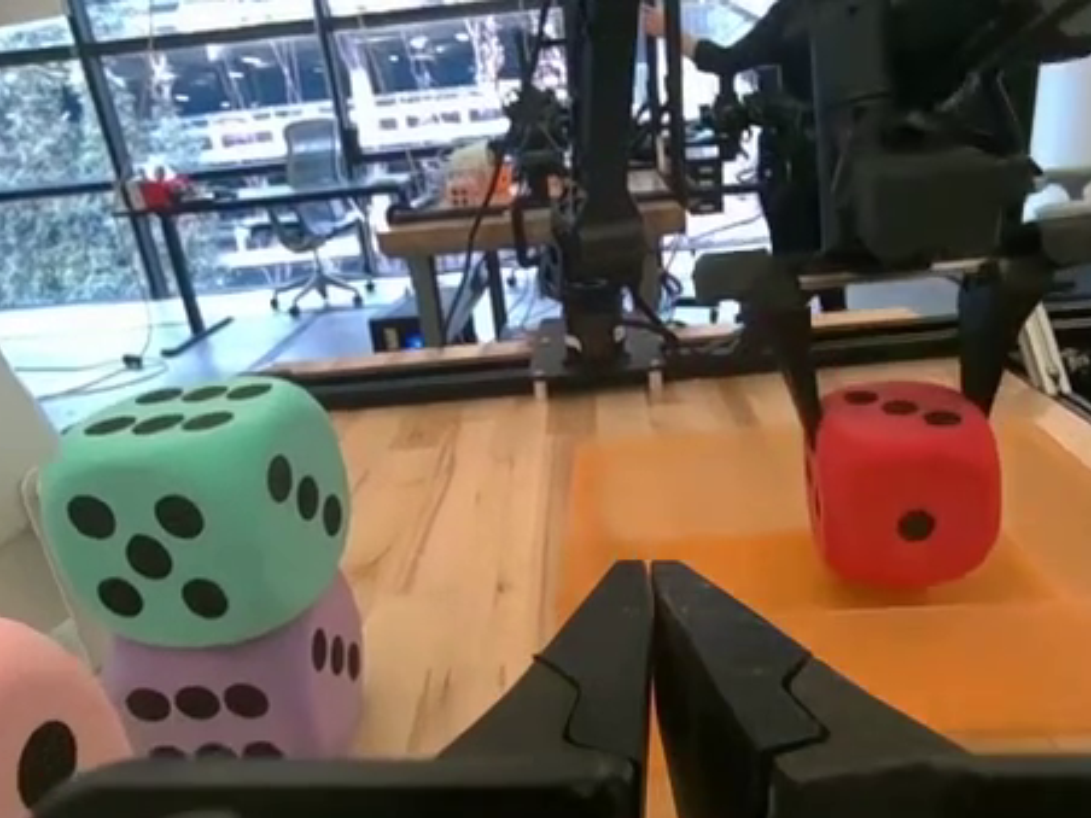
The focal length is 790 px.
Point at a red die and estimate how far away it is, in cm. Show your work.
Position in the image: (906, 486)
Edge pixels: (906, 382), (906, 589)
Apparent span = 589 - 382 = 207 px
Physical span ≈ 10.1 cm
Depth = focal length × physical span / apparent span = 790 × 10.1 / 207 = 38.5 cm
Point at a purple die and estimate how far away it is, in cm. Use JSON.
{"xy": [244, 688], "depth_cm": 29.6}
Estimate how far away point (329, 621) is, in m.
0.332
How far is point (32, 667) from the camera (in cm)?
16.2
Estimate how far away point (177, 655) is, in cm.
29.3
